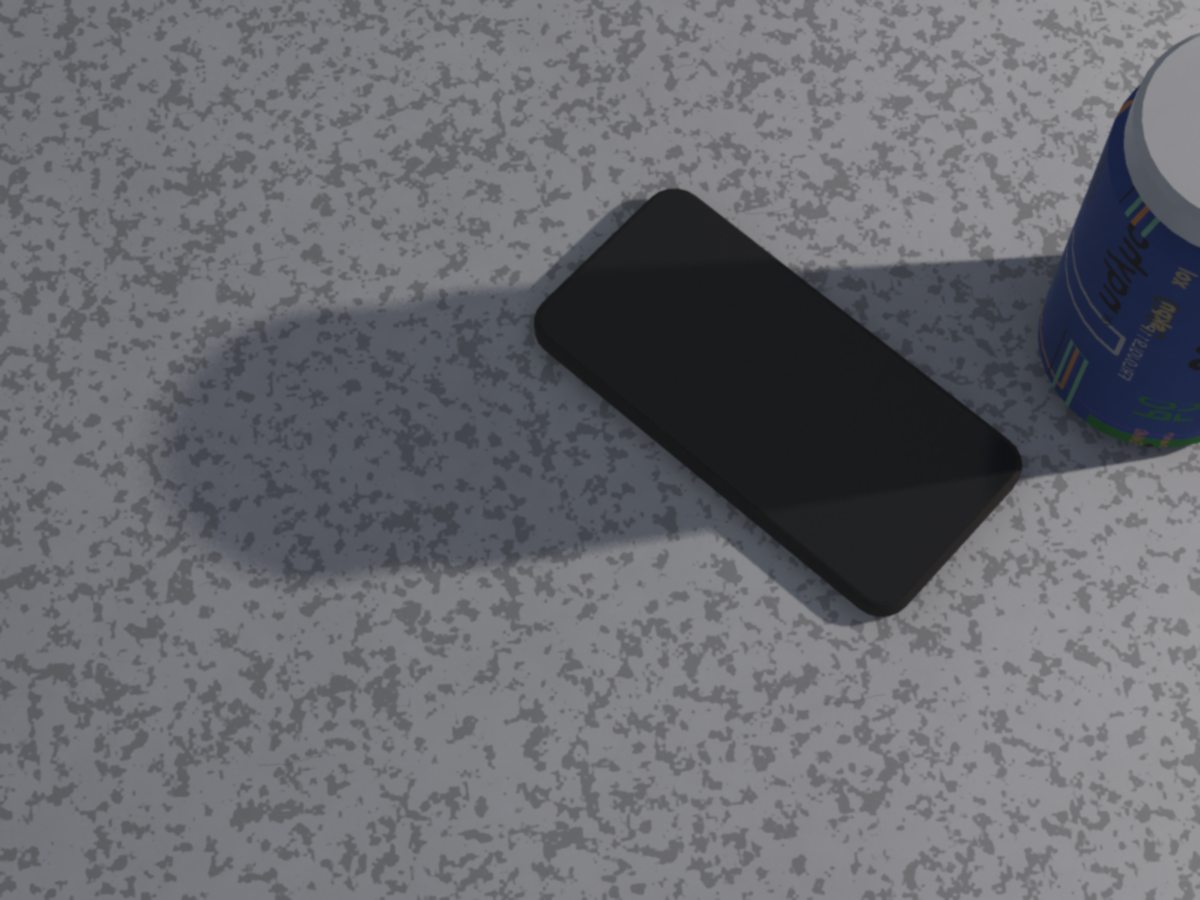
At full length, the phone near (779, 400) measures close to 14.7 centimetres.
